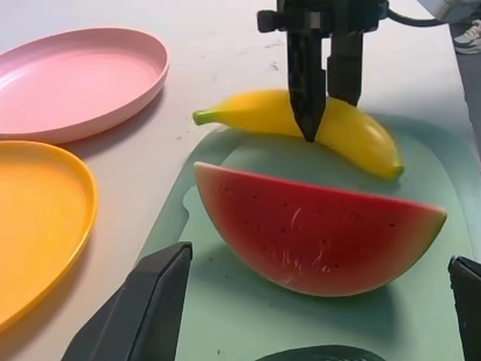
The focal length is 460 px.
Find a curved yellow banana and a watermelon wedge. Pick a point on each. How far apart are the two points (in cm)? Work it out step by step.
Curved yellow banana: pixel (348, 130), depth ≈ 33.5 cm
Watermelon wedge: pixel (320, 240), depth ≈ 22.7 cm
Difference across the image ≈ 8.6 cm
Depth difference = 33.5 - 22.7 = 10.8 cm
Straight-line distance = √(difference across the image² + depth difference²) = √(8.6² + 10.8²) = 13.8 cm
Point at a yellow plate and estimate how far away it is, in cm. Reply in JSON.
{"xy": [2, 210], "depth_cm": 33.1}
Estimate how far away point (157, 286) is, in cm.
9.9
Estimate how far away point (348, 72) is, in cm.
35.5
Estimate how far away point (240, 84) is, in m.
0.45
